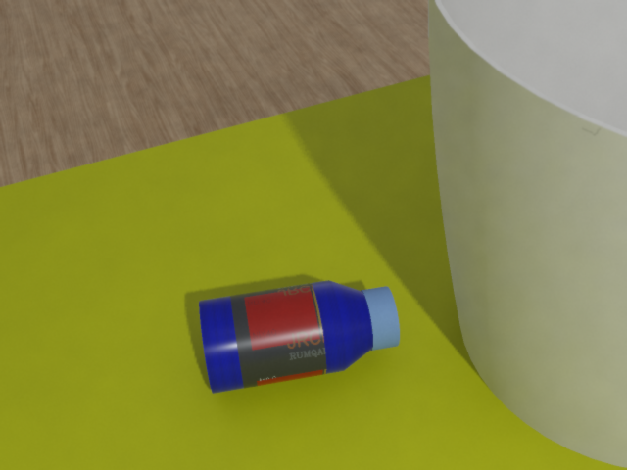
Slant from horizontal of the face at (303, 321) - 27°
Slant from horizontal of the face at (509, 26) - 81°
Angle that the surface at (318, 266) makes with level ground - 0°
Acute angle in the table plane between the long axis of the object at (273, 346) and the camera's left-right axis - 11°
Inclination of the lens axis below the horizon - 44°
